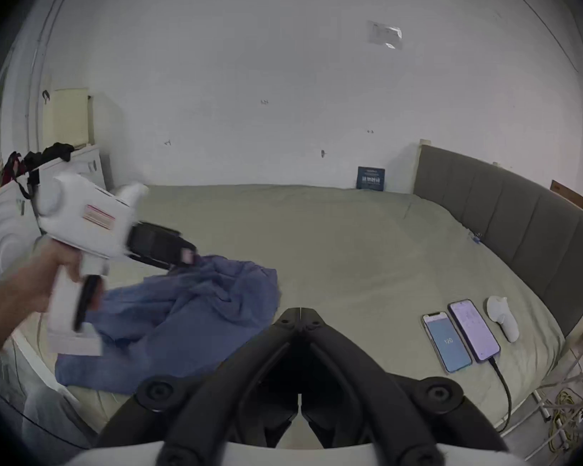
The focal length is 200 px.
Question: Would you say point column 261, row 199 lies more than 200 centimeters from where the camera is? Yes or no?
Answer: no

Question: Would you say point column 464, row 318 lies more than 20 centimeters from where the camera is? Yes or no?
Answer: yes

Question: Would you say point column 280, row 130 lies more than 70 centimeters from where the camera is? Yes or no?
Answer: yes

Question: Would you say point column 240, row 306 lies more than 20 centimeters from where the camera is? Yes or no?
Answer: yes

